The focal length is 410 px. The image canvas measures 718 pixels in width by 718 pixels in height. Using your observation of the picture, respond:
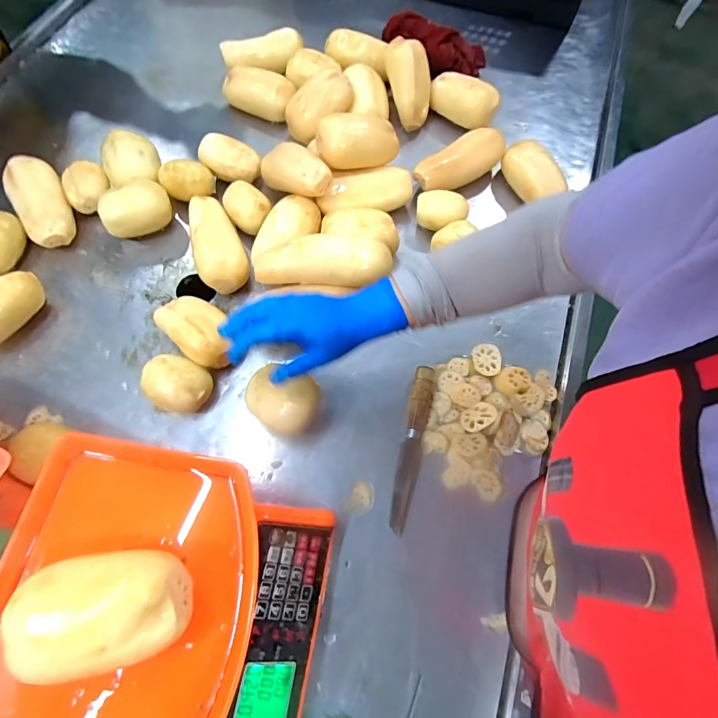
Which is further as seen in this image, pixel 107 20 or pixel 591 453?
pixel 107 20

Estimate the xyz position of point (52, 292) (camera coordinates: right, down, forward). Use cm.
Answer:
(-44.6, -9.6, 59.6)

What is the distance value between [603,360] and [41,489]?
48.8 cm

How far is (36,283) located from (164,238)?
18.3cm

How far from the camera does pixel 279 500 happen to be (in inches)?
19.59

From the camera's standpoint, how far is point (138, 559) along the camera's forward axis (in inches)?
12.78

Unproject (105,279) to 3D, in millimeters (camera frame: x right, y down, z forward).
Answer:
(-378, -119, 609)

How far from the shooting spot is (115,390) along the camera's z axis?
0.550 metres

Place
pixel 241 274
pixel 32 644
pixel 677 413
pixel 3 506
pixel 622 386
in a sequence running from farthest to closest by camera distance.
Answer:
pixel 241 274, pixel 3 506, pixel 32 644, pixel 622 386, pixel 677 413

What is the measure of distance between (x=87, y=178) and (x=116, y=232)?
0.096 meters

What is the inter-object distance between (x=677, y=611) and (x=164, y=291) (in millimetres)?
635

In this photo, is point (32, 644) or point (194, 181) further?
point (194, 181)

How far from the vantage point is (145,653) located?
305 mm

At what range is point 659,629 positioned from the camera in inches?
7.43

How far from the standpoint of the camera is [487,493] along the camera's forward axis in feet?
1.632

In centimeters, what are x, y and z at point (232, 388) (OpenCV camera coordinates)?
(-17.0, 3.9, 54.8)

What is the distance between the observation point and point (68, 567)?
31.4cm

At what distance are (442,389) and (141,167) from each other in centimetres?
56.7

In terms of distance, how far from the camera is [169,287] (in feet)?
1.981

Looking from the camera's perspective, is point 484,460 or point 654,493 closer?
point 654,493

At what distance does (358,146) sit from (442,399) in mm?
379

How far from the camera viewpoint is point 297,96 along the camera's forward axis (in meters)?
0.662

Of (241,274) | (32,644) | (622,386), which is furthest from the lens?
(241,274)
